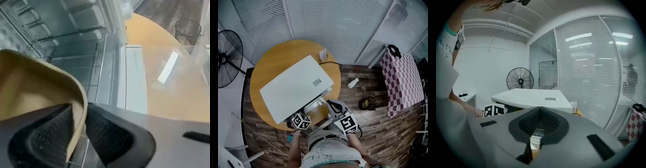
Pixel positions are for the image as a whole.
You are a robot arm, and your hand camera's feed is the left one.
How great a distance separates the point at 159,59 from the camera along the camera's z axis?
248 mm

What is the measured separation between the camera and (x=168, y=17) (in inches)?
50.26

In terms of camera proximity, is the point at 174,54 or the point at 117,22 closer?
the point at 117,22

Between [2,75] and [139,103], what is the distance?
8.75 inches

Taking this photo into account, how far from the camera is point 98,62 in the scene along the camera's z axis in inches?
10.07

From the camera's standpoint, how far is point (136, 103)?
206mm

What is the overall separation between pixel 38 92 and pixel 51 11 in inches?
6.28

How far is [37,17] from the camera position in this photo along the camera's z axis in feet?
0.595

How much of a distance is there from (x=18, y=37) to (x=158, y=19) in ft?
5.271

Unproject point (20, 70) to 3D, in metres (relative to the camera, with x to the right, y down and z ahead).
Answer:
(-0.113, -0.012, 0.125)

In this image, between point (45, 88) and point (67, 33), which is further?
point (67, 33)

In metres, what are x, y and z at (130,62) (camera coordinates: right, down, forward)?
(0.052, -0.041, 0.231)

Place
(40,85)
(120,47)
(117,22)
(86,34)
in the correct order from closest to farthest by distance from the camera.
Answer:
(40,85), (117,22), (86,34), (120,47)

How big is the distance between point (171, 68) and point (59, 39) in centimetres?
26.5

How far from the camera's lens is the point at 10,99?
0.132 m

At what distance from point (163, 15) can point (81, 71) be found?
1.626m

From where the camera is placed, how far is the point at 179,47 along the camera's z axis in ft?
0.802

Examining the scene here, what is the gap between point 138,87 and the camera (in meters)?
0.213

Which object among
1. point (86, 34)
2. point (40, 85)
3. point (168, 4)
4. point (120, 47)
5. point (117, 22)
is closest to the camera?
point (40, 85)

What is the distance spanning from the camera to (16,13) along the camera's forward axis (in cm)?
16.6

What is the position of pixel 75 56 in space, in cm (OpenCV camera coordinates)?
(-7.8, -7.0, 28.6)

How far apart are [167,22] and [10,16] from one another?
161.2 centimetres

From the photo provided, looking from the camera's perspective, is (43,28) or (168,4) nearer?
(43,28)
